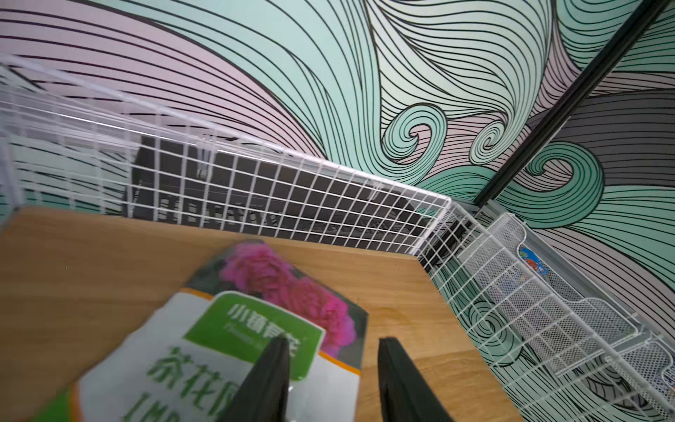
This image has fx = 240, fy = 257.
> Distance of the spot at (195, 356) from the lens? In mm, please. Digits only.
100
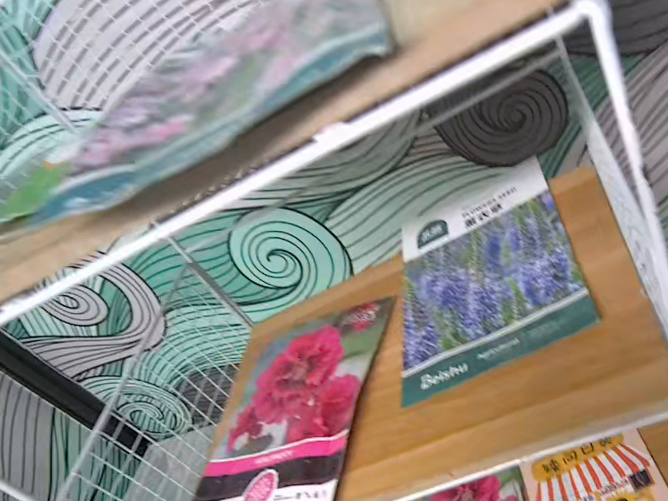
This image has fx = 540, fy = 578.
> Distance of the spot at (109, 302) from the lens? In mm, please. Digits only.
786
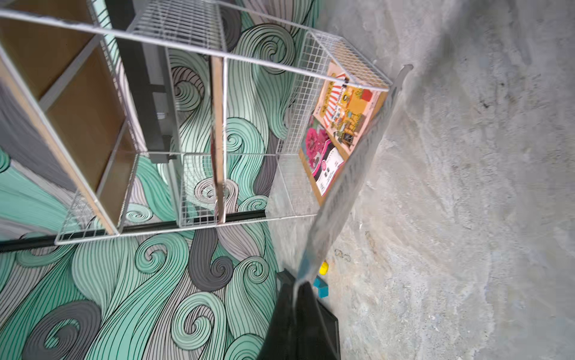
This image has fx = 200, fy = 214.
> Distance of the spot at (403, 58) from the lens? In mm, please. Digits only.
286
